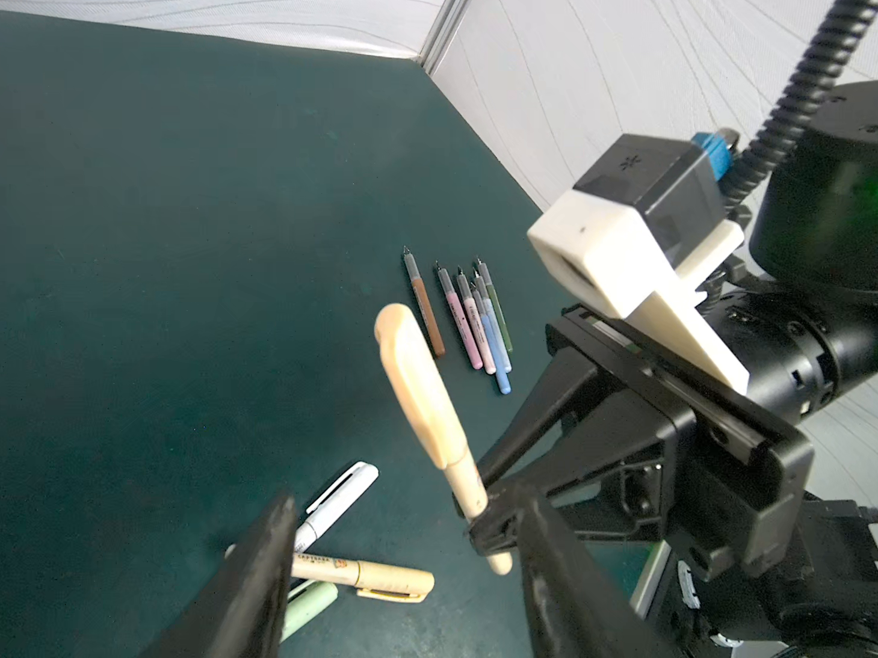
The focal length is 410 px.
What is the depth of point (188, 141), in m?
0.400
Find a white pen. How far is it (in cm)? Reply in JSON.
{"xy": [340, 497], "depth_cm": 27.5}
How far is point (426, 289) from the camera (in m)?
0.438
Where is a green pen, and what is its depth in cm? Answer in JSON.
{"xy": [309, 605], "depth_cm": 23.4}
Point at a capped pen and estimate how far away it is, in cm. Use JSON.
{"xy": [417, 392], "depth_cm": 10.8}
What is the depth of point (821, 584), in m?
0.282
